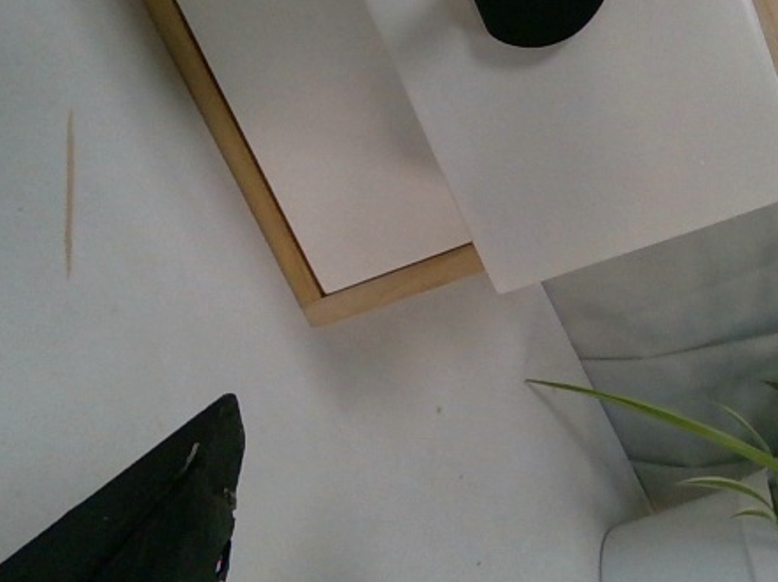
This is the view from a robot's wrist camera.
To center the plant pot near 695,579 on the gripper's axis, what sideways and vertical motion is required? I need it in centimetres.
Move 14.6 centimetres to the right and 34.7 centimetres down.
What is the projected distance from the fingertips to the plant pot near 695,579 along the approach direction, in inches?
Approximately 8.6 inches.
